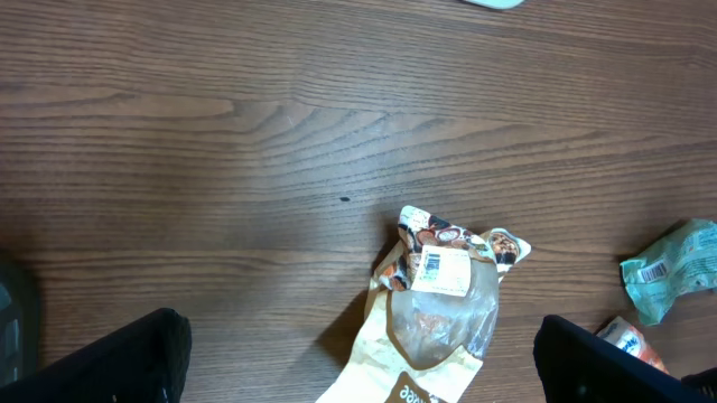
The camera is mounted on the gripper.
Operator: I need the approach-axis distance from the fingertips to the teal packet. (in cm) Leave out the unit.
Robot: 23.6
Operator: does the tool need to go right to center on the teal packet
Write 1 for yes and 0 for no.
Robot: 1
